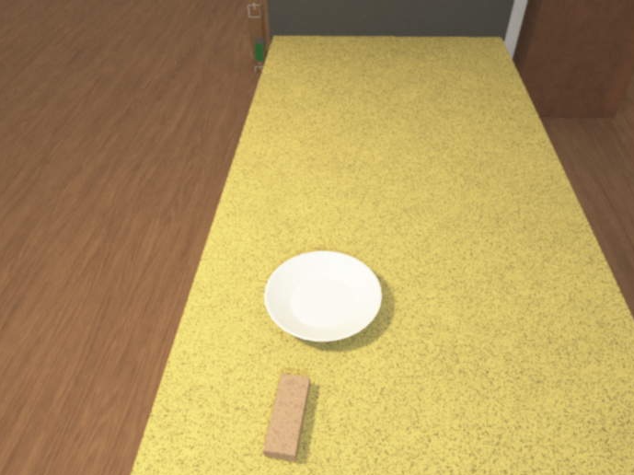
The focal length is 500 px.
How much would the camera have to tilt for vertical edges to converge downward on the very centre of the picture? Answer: 46°
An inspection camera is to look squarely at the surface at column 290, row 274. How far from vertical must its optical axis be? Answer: 34°
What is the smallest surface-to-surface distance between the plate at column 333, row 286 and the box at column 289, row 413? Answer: 5.1 centimeters
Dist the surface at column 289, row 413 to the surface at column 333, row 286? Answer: 22.0 centimeters
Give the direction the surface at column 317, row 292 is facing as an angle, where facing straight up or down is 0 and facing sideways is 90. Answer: 0°
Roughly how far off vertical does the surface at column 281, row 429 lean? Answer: 90°
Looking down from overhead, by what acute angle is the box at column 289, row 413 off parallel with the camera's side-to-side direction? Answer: 81°
